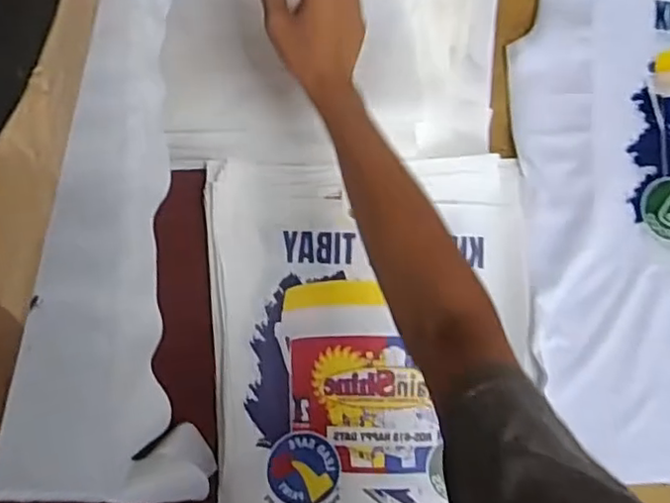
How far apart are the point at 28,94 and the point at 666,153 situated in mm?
679

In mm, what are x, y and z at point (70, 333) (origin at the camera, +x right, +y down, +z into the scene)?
(-182, 57, 436)

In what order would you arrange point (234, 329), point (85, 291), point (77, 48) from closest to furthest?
point (77, 48) → point (85, 291) → point (234, 329)

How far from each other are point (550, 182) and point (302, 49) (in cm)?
32.6

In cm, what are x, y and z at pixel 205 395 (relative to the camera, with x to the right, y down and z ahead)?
(-13.4, 14.9, 64.9)

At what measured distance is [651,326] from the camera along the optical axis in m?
0.709

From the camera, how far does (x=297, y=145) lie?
682 mm

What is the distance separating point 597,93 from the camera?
709 millimetres

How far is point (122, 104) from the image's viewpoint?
1.466 ft

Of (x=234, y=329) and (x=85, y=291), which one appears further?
(x=234, y=329)

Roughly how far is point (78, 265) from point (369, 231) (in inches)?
8.44

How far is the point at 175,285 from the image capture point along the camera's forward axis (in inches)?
25.36

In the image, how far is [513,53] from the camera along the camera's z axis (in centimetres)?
72.1

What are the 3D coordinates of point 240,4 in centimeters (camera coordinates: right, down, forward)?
(-9.6, -25.3, 66.0)

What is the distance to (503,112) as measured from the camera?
2.344 feet

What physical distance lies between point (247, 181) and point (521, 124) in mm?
312

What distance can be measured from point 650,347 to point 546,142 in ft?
0.855

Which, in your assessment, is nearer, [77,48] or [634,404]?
[77,48]

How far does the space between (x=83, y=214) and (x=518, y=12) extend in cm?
55.4

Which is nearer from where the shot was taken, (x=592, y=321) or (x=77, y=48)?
(x=77, y=48)

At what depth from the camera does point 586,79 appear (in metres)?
0.710

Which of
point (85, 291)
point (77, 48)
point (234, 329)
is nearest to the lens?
point (77, 48)

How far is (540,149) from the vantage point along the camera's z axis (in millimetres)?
710
